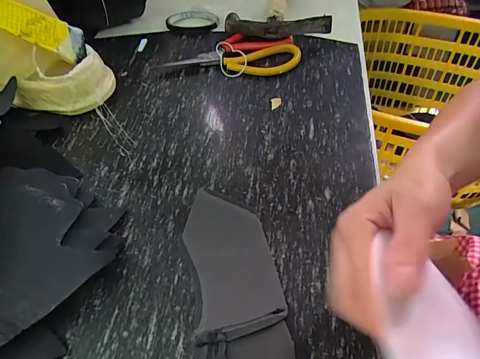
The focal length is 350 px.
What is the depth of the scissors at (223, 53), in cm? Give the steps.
Edge pixels: (152, 66), (296, 66)
True size across the line of sight ≈ 19.4 cm
Size in the image = 296 − 152 = 144 px
Distance from the camera = focal length × true size ÷ size in the image = 350 × 19.4 ÷ 144 = 47.2 cm
